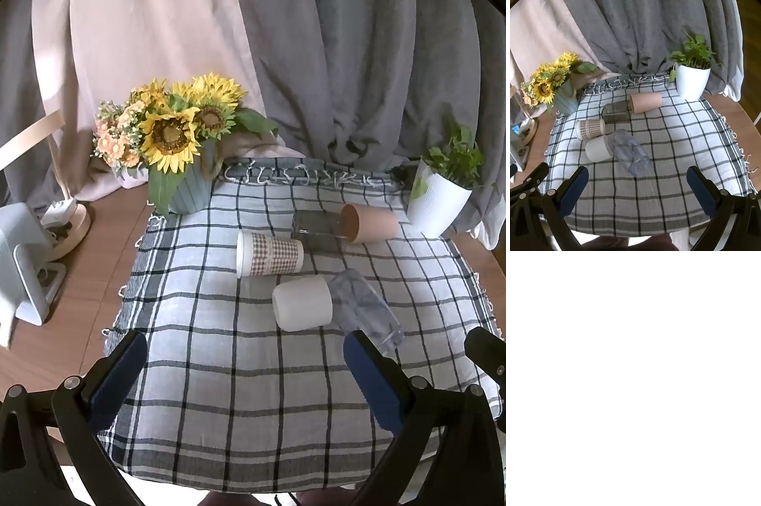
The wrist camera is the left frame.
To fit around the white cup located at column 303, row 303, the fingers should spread 7.2 cm.
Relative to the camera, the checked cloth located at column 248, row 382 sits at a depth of 26.8 cm.
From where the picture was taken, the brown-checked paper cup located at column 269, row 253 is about 33.1 cm away.
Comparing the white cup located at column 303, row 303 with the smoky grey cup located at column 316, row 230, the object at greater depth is the smoky grey cup.
